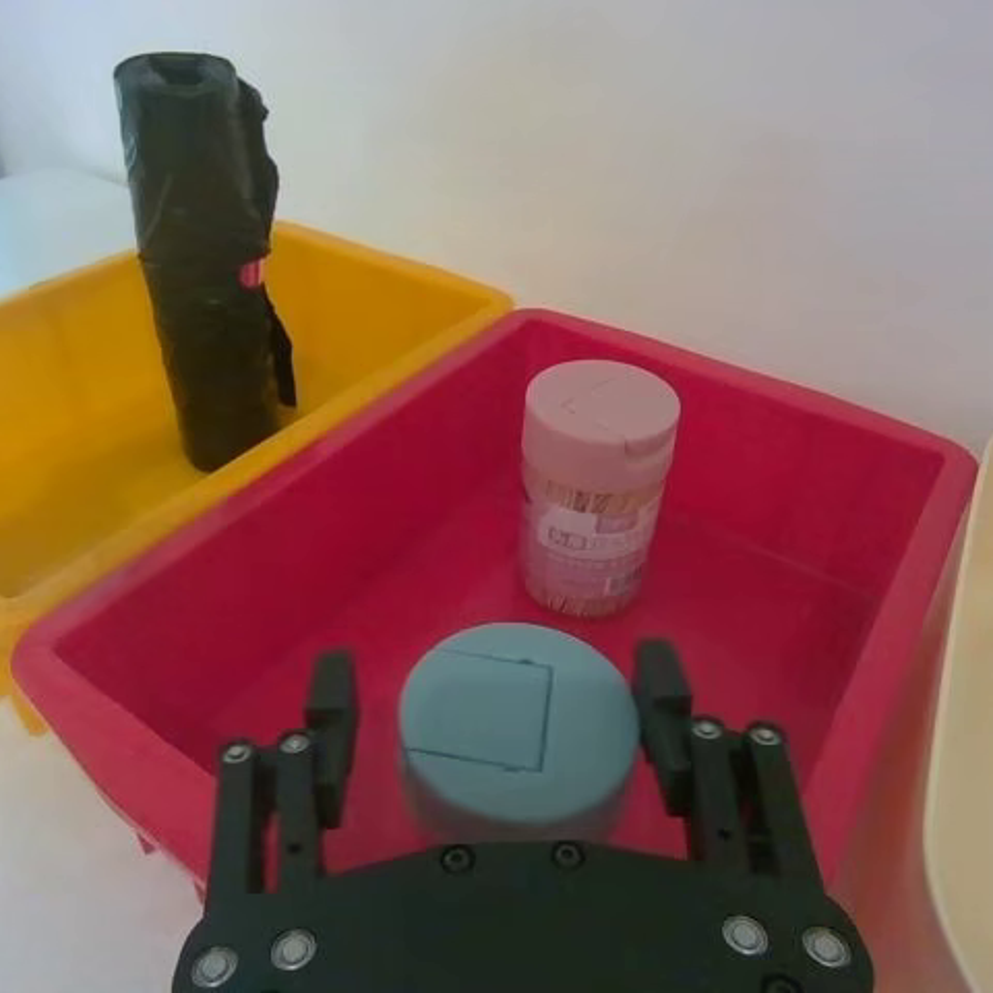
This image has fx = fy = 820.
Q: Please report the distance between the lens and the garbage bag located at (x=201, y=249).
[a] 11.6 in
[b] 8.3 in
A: a
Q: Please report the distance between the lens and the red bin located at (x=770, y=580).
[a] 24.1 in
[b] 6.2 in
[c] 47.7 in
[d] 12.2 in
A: d
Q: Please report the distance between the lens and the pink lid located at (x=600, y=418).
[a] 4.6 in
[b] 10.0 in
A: b
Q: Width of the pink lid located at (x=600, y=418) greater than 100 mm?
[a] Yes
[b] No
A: b
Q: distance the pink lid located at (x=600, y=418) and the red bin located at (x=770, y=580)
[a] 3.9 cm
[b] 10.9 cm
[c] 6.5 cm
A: b
